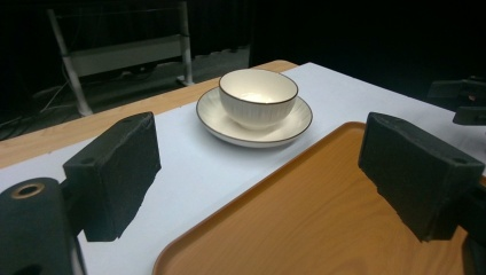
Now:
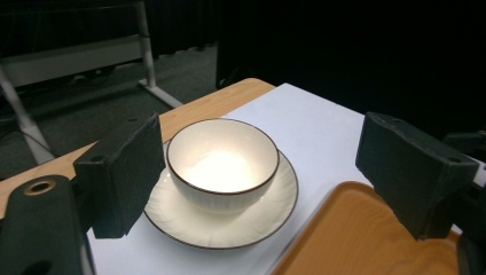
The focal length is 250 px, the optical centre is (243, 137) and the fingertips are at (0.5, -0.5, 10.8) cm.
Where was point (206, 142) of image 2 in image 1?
[244, 85]
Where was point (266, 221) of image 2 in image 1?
[287, 132]
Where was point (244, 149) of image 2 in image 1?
[274, 89]
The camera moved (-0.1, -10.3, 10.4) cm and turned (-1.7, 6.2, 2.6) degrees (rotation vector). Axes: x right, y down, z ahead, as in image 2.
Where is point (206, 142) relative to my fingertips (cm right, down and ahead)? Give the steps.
Same point in image 1: (244, 85)
Lens distortion: small
Without the rotation = (244, 85) rotated by (1.7, -6.2, -2.6) degrees = (214, 77)
Disparity in y = 77 - 142 = -65 px
Pixels from centre = 77 - 137 = -60 px
Depth = (focal length · move down - pixels from centre · move ahead) / disparity = (250 · (-10.3) - (-60) · 10.4) / (-65) = (-2575 - (-624)) / (-65) = -1951 / (-65) = 30.0 cm
Right of the camera = (x - centre x) · depth / focal length = (206 - 243) · 30.0 / 250 = -4.4 cm
Down from the camera = (y - centre y) · depth / focal length = (142 - 137) · 30.0 / 250 = 0.6 cm
Offset = (right, down, depth) - fingertips = (-4.4, 0.6, 30.0) - (0.5, -0.5, 10.8) = (-4.9, 1.1, 19.2) cm
Would the fingertips close on that exact spot? no
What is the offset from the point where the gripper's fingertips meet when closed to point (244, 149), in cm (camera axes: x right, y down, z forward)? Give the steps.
Same point in image 1: (274, 89)
Lens distortion: small
Without the rotation = (274, 89) rotated by (1.7, -6.2, -2.6) degrees = (245, 81)
Disparity in y = 81 - 149 = -68 px
Pixels from centre = 81 - 137 = -56 px
Depth = (focal length · move down - pixels from centre · move ahead) / disparity = (250 · (-10.3) - (-56) · 10.4) / (-68) = (-2575 - (-582.4)) / (-68) = -1992.6 / (-68) = 29.3 cm
Right of the camera = (x - centre x) · depth / focal length = (244 - 243) · 29.3 / 250 = 0.1 cm
Down from the camera = (y - centre y) · depth / focal length = (149 - 137) · 29.3 / 250 = 1.4 cm
Offset = (right, down, depth) - fingertips = (0.1, 1.4, 29.3) - (0.5, -0.5, 10.8) = (-0.4, 1.9, 18.5) cm
Would the fingertips close on that exact spot? no
